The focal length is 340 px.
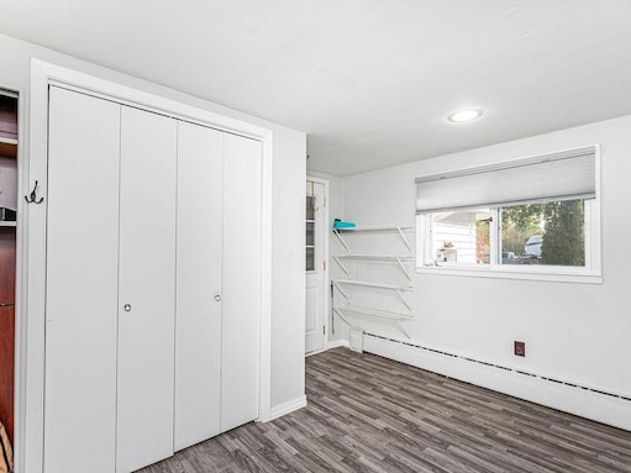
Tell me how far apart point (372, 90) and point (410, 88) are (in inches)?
9.0

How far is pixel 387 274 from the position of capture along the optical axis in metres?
4.17

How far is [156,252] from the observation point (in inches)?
80.3

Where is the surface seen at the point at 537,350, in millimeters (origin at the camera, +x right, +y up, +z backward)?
(1888, -973, -2984)

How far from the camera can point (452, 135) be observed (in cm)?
301

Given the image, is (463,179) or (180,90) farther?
(463,179)

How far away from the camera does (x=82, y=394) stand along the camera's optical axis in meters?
1.74

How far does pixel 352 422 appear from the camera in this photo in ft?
8.43

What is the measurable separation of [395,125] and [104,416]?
2755 mm

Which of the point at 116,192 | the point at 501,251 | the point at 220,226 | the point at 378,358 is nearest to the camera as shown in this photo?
the point at 116,192

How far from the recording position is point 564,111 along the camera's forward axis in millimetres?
2510

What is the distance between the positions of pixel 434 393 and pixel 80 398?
9.07 ft

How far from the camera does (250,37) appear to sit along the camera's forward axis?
5.25 feet

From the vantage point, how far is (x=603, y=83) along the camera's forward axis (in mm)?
2091

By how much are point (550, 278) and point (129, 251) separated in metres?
3.21

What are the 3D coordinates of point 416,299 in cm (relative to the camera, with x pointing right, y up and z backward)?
(112, -70, -384)

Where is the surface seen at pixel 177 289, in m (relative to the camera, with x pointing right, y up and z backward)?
(-0.88, -0.34, -2.14)

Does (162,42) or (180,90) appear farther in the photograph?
(180,90)

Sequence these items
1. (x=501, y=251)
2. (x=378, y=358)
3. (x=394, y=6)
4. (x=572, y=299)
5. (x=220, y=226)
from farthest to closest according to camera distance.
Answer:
(x=378, y=358), (x=501, y=251), (x=572, y=299), (x=220, y=226), (x=394, y=6)

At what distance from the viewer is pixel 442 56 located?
178 centimetres

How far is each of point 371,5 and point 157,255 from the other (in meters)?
1.70

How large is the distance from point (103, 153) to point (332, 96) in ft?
4.61

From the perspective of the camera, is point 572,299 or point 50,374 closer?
point 50,374
